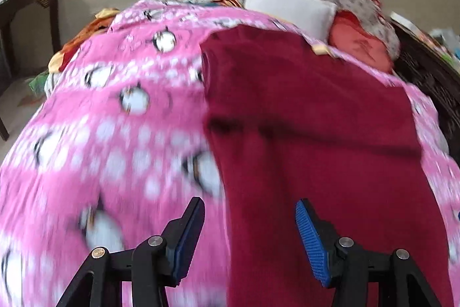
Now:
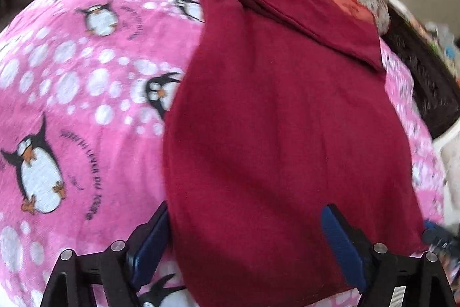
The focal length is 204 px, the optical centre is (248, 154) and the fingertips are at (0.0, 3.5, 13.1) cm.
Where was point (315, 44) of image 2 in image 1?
[351, 152]
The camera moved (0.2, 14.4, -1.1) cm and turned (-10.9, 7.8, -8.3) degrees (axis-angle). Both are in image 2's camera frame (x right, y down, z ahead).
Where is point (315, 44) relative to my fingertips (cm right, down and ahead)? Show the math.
Same point in image 1: (351, 152)
Lens distortion: too large to triangulate
Estimated depth ≈ 26.7 cm
Right of the camera ≈ 10.2 cm
Down from the camera ≈ -16.8 cm
From the fingertips = (right, down, depth) - fingertips = (10.2, -16.8, 26.7) - (0.0, 3.5, 13.1) = (10.2, -20.3, 13.6) cm
Would closing now pinch that exact spot? no
